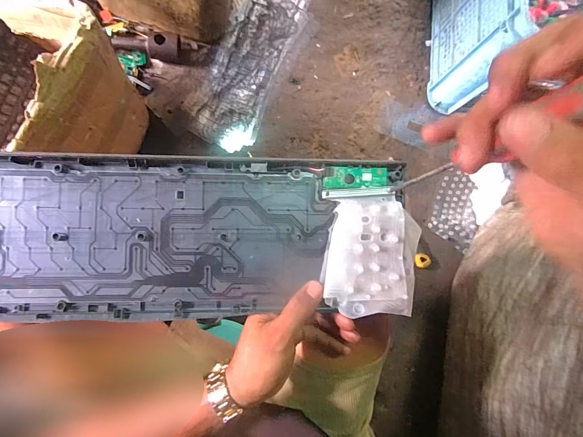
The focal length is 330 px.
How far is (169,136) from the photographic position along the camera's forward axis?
762 millimetres

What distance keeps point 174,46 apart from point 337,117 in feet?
1.394

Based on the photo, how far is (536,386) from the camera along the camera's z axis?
488 mm

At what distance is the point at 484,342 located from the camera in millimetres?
608

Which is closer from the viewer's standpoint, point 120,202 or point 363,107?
point 120,202

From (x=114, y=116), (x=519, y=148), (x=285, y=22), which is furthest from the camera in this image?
(x=285, y=22)

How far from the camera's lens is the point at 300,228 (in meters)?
0.327

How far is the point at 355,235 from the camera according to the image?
321 mm

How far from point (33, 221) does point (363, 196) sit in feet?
1.023

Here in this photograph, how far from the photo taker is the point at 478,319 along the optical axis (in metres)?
0.648

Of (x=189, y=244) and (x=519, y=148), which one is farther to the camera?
(x=189, y=244)

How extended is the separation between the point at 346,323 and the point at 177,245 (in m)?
0.179

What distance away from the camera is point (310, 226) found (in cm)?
33.0

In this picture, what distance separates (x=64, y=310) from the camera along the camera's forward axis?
28.6cm

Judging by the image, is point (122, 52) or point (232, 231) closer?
point (232, 231)

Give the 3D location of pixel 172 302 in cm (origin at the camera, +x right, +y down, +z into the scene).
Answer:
(-11.3, 7.9, 30.5)

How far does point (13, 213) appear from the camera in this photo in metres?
0.284

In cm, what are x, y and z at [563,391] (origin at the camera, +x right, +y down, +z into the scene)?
(34.6, 22.1, 45.2)

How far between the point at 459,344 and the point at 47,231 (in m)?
0.708

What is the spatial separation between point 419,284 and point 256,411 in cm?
62.6

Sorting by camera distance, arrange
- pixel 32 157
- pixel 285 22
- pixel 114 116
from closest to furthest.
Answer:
1. pixel 32 157
2. pixel 114 116
3. pixel 285 22

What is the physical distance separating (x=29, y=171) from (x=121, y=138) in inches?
12.78

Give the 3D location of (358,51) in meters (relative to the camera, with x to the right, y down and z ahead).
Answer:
(0.173, -0.437, 0.882)
